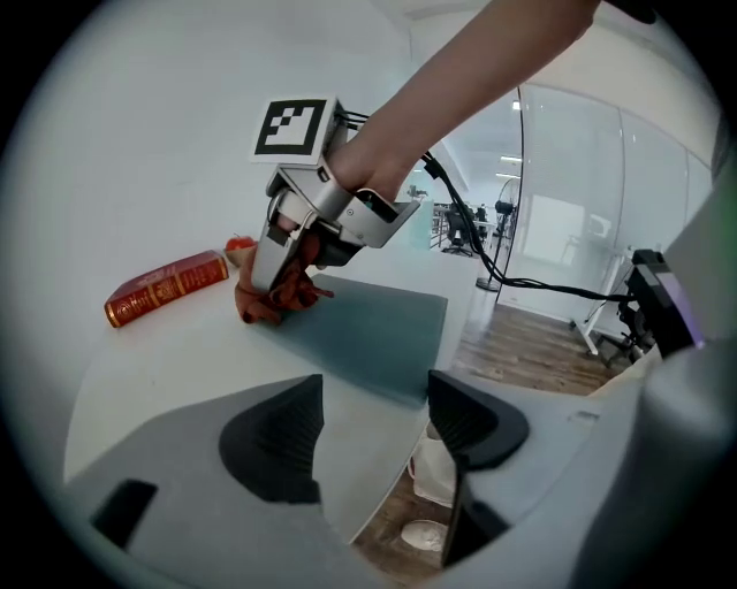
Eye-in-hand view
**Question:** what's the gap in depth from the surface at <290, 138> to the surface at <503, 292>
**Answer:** 180.9 cm

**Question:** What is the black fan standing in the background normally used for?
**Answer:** It is normally used to blow air and keep people cool.

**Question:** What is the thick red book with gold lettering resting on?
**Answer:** The white table.

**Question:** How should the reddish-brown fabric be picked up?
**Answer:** Pinch a fold and lift gently.

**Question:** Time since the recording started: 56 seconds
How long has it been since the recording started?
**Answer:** It has been 56 seconds since the recording started.

